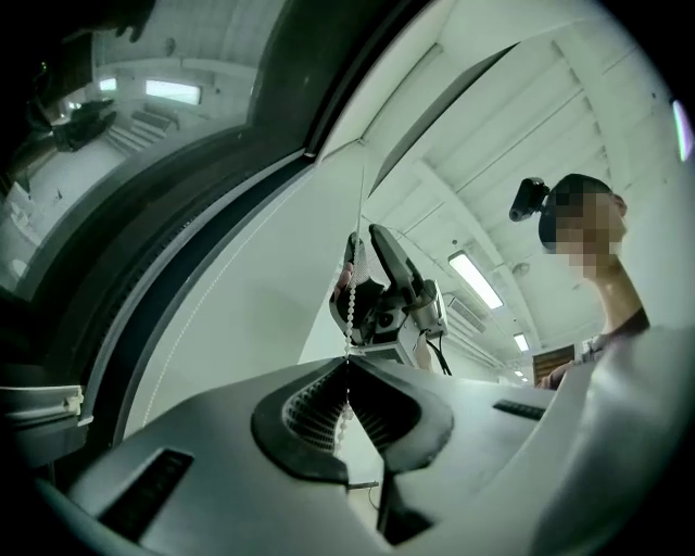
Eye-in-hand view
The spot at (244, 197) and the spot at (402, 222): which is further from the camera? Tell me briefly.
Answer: That would be the spot at (402, 222).
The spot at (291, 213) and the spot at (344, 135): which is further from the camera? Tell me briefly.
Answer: That would be the spot at (344, 135).
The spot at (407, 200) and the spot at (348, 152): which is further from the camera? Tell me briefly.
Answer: That would be the spot at (407, 200).
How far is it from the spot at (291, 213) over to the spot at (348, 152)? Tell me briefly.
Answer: Roughly 61.1 centimeters in a straight line.
